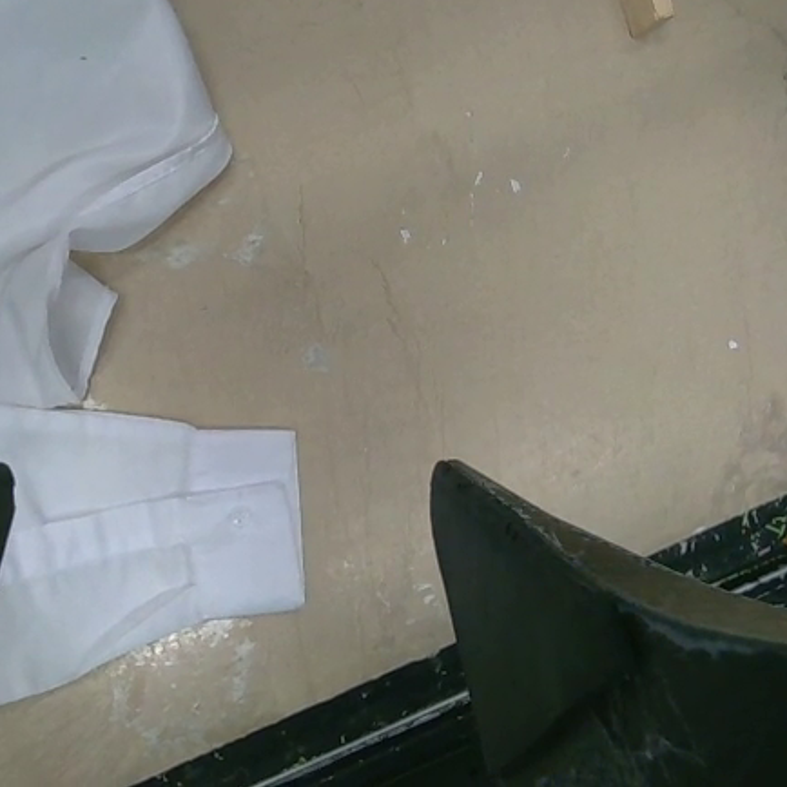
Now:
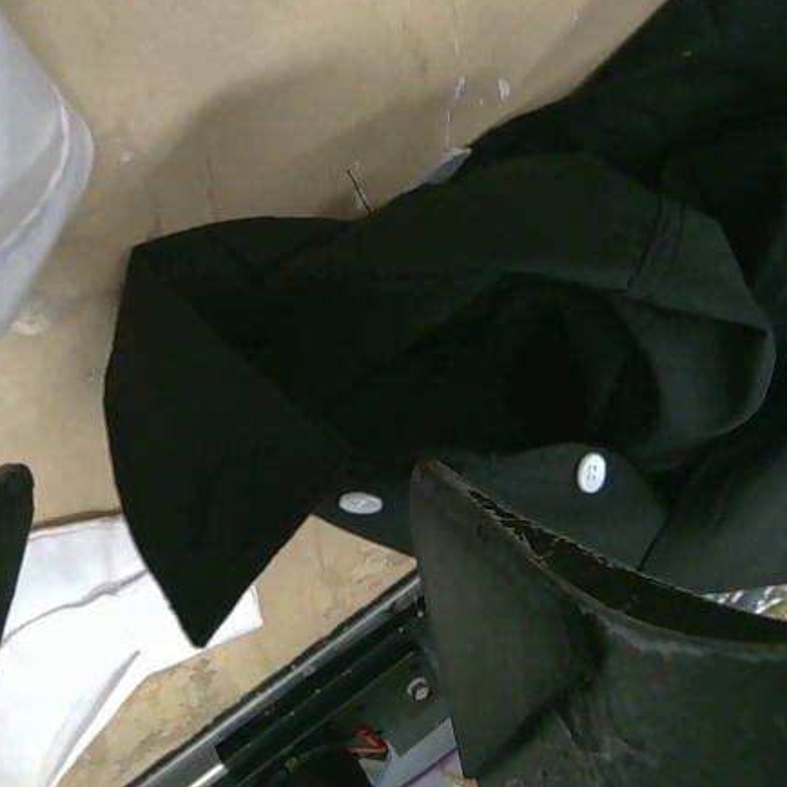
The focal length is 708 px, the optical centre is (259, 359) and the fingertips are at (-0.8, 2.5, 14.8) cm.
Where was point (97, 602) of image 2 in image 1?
[169, 503]
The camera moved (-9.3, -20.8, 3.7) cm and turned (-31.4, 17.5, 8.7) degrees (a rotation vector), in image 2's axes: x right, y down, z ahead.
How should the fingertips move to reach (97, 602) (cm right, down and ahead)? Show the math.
In image 1: (169, 503)
Lens distortion: small
With the camera's turn undone = (169, 503) rotated by (31.4, -17.5, -8.7) degrees = (-86, 129)
Shift in y = 129 − 602 = -473 px
Pixels from centre = 129 − 359 = -230 px
Depth = (focal length × move down − pixels from centre × move ahead) ÷ shift = (708 × (-20.8) − (-230) × 3.7) ÷ (-473) = (-14726.4 − (-851)) ÷ (-473) = -13875.4 ÷ (-473) = 29.3 cm
Right of the camera = (x − centre x) × depth ÷ focal length = (97 − 259) × 29.3 ÷ 708 = -6.7 cm
Down from the camera = (y − centre y) × depth ÷ focal length = (602 − 359) × 29.3 ÷ 708 = 10.1 cm
Offset = (right, down, depth) − fingertips = (-6.7, 10.1, 29.3) − (-0.8, 2.5, 14.8) = (-5.9, 7.6, 14.5) cm
Between the fingers? no
